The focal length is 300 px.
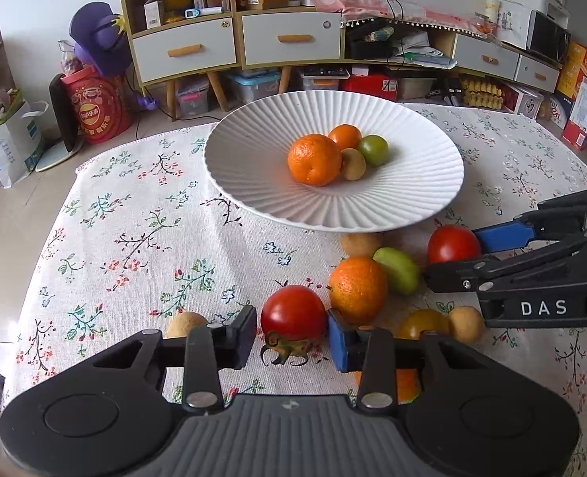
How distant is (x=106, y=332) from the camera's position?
0.525 ft

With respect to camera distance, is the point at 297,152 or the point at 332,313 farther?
the point at 297,152

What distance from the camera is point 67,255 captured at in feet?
0.668

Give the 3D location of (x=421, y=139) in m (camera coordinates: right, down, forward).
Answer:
(0.116, -0.090, 0.243)

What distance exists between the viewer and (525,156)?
30.3 cm

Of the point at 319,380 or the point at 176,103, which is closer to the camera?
the point at 319,380

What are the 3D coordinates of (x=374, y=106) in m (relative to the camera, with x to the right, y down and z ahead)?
(0.084, -0.137, 0.278)

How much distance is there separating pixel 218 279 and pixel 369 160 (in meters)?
0.154

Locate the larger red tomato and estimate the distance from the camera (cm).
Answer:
(452,244), 16.5 cm

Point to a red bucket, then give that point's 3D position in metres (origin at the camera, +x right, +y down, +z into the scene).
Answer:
[100,110], at (-0.761, -0.512, 0.914)

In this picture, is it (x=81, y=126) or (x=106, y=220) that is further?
(x=81, y=126)

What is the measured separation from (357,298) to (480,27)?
1.628 m

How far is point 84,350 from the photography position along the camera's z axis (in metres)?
0.150

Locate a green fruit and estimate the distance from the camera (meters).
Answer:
(397, 269), 0.165 meters

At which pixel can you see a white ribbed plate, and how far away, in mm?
[259,196], 192 mm

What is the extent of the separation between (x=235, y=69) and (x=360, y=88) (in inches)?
19.78

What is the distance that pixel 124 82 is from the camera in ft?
3.201

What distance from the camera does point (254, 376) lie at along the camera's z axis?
0.146 m

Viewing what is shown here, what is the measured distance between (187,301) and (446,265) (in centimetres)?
15.8

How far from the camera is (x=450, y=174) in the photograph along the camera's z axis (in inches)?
7.74

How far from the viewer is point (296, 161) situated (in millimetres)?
217
